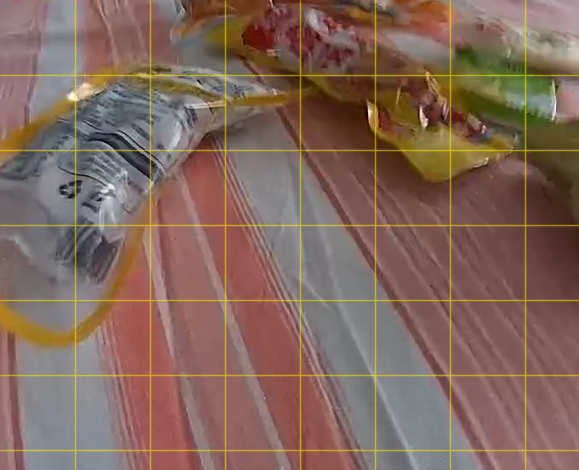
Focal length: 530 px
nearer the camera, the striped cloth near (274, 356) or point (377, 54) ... striped cloth near (274, 356)
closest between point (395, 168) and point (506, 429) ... point (506, 429)
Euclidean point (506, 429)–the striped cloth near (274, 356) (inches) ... 2.5
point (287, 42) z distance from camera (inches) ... 9.6
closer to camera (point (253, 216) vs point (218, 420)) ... point (218, 420)
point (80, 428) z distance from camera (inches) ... 4.6
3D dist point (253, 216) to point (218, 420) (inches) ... 2.9
